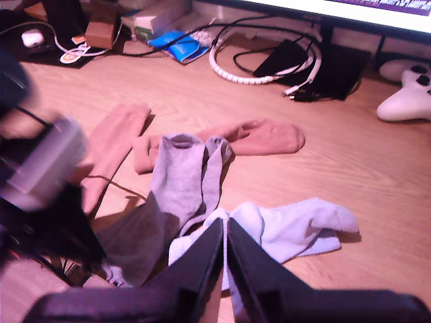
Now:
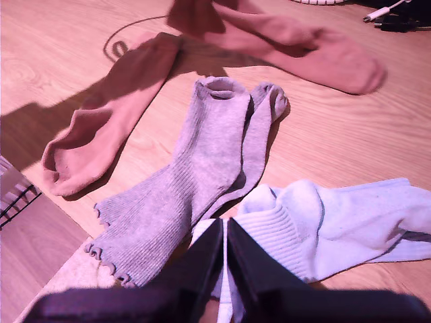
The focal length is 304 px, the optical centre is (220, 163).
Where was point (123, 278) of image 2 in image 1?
[117, 283]
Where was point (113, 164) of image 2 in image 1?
[97, 206]
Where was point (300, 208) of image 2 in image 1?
[247, 221]
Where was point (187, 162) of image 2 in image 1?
[161, 197]
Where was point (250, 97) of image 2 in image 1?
[205, 147]
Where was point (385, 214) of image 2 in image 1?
[301, 216]
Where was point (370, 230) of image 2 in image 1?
[294, 230]
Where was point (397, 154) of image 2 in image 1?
[311, 183]
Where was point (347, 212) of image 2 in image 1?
[279, 221]
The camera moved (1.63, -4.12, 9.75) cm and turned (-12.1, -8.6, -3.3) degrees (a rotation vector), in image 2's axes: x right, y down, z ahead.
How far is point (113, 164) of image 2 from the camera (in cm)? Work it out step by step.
In image 1: (97, 206)
Lens distortion: small
Without the rotation = (97, 206) rotated by (12.1, 8.6, 3.3) degrees = (148, 135)
Shift in x = 148 - 113 = 35 px
Pixels from centre = 148 - 220 = -72 px
Depth = (focal length * move right - pixels from centre * move ahead) / shift = (304 * 1.63 - (-72) * 9.75) / 35 = (495.52 - (-702)) / 35 = 1197.52 / 35 = 34.2 cm
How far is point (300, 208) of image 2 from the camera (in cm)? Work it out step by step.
In image 1: (247, 221)
Lens distortion: small
Without the rotation = (247, 221) rotated by (12.1, 8.6, 3.3) degrees = (292, 159)
Shift in y = 159 - 208 = -49 px
Pixels from centre = 159 - 163 = -4 px
Depth = (focal length * move down - pixels from centre * move ahead) / shift = (304 * (-4.12) - (-4) * 9.75) / (-49) = (-1252.48 - (-39)) / (-49) = -1213.48 / (-49) = 24.8 cm
